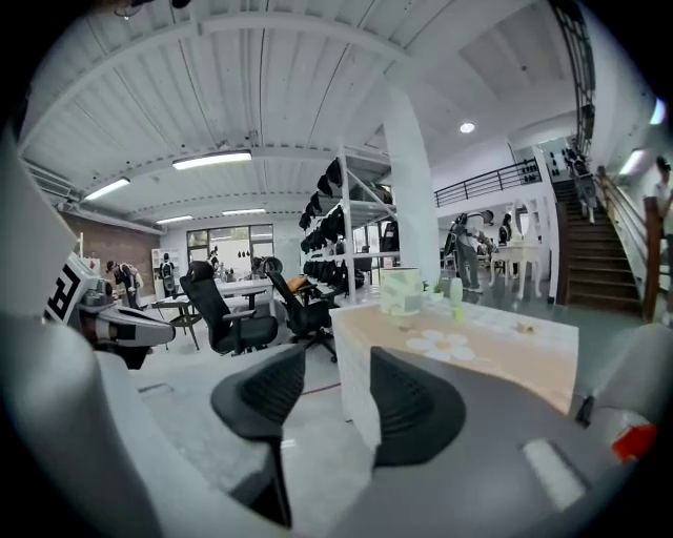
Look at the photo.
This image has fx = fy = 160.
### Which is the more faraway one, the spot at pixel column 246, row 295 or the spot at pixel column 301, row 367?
The spot at pixel column 246, row 295

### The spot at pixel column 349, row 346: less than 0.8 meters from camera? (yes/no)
Yes

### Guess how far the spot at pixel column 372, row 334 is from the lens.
0.473 meters

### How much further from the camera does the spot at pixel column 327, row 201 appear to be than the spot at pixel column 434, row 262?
0.859 meters

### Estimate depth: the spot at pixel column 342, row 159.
1.091 meters

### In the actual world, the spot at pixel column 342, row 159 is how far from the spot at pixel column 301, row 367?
1.361 meters

